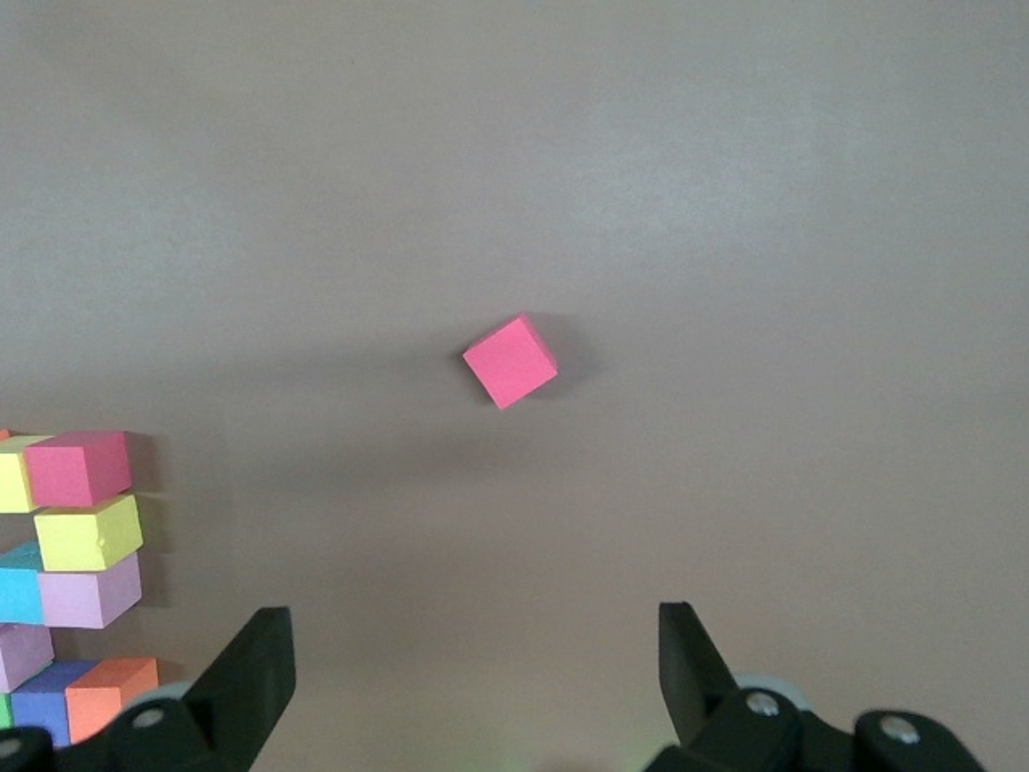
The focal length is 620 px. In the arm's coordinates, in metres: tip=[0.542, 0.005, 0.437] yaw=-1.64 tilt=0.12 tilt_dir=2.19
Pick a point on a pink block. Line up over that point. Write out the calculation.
Pink block: pixel (512, 361)
Spot straight below the gripper: (541, 372)
Gap right in the picture ≈ -0.026 m
Gap up in the picture ≈ 0.010 m
Picture right, in the arm's axes = (cos(yaw), sin(yaw)) = (cos(-1.64), sin(-1.64)) = (-0.069, -0.998)
Picture up, in the arm's axes = (-sin(yaw), cos(yaw)) = (0.998, -0.069)
Move = gap right × picture right + gap up × picture up = -0.026 × (-0.069, -0.998) + 0.010 × (0.998, -0.069) = (0.012, 0.025) m
New position = tip + move = (0.542, 0.005) + (0.012, 0.025) = (0.554, 0.030) m
Length of the move = √(0.012² + 0.025²) = 0.028 m
Lined up before moving (within 0.02 m)? 0.028 ≥ 0.02, so no
